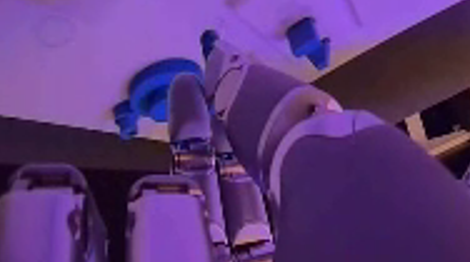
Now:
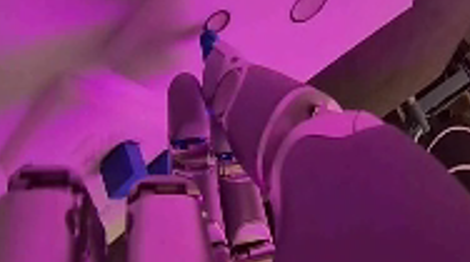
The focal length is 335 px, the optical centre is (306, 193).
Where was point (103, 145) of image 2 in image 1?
[294, 14]
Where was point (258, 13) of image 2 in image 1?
out of view
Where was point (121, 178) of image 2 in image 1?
[302, 40]
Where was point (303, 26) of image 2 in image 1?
out of view
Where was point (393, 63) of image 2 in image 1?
out of view
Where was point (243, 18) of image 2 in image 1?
out of view
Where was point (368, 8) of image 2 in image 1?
out of view
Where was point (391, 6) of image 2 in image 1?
out of view
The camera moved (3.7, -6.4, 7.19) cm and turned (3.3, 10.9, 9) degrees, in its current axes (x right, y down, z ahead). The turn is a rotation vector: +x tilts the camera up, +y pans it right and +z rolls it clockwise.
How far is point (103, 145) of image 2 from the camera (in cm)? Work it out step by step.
In image 1: (294, 14)
Lens distortion: too large to triangulate
Depth by eye ≈ 15.3 cm
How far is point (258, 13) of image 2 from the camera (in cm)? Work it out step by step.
In image 1: out of view, so can't triangulate
Depth by eye ≈ 14.4 cm
